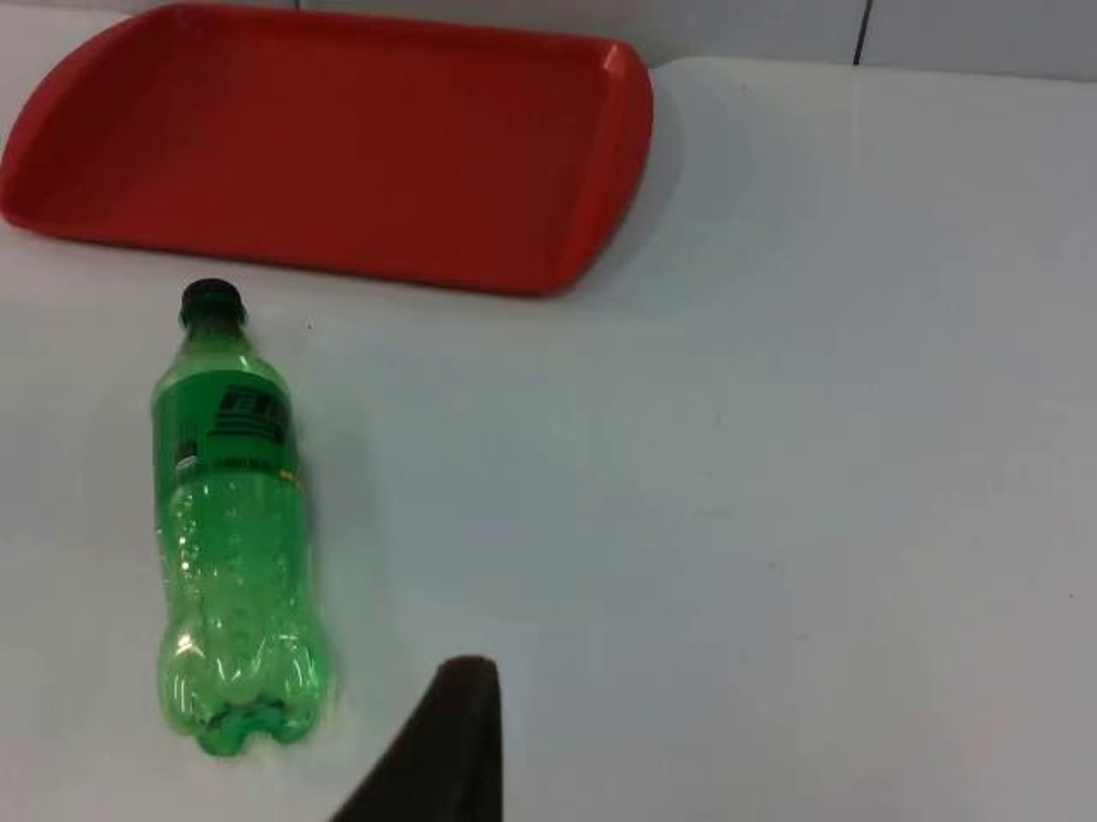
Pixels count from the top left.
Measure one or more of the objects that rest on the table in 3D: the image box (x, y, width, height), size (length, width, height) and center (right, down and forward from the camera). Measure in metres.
1. green plastic bottle: [153, 279, 176, 476], [0.232, 0.060, 0.058], [-0.138, 0.032, 0.459] m

